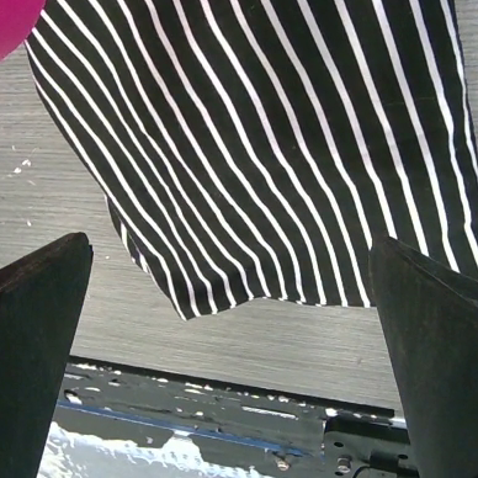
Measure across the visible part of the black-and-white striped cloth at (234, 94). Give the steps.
Real size ≈ 16.0 cm
Edge pixels: (47, 108), (463, 79)
Size in pixels = √((463 - 47)² + (108 - 79)²) = 417 px
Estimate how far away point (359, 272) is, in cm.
19.9
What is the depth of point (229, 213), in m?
0.204
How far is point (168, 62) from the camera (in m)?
0.170
